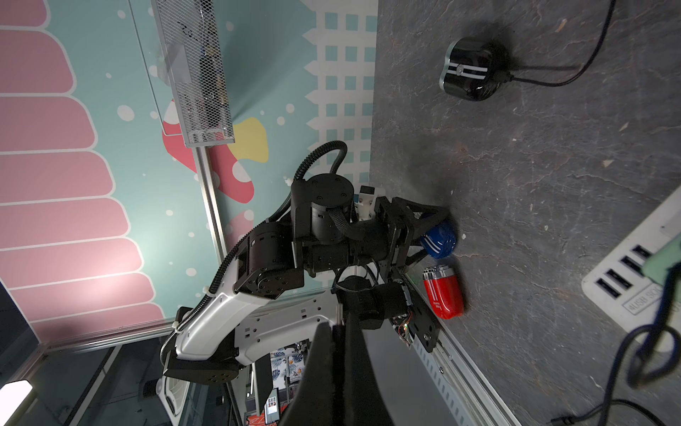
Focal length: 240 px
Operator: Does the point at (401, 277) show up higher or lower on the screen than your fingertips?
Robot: higher
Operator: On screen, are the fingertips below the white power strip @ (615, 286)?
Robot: yes
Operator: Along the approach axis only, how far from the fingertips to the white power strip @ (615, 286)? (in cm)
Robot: 5.9 cm
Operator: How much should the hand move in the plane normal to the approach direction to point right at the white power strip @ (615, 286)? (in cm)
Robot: 18.7 cm right / 2.8 cm down
